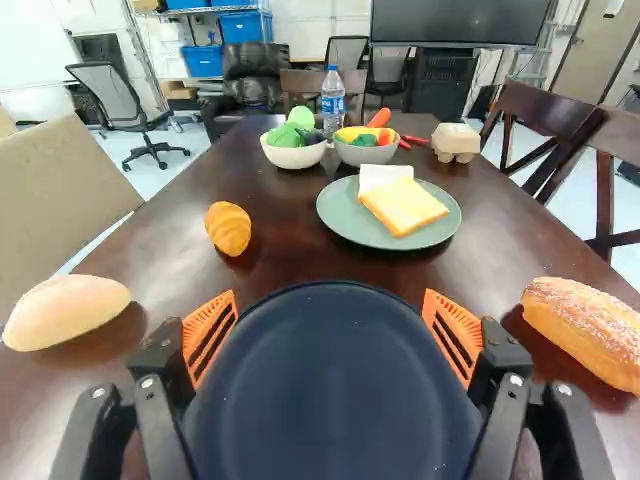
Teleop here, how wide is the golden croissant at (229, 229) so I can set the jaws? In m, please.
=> approximately 0.082 m
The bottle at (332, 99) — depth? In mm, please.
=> approximately 631 mm
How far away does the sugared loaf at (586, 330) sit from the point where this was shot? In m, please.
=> approximately 0.218 m
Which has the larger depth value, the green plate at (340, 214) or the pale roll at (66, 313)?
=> the green plate
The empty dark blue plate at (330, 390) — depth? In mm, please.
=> approximately 221 mm
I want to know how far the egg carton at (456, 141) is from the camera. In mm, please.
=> approximately 587 mm
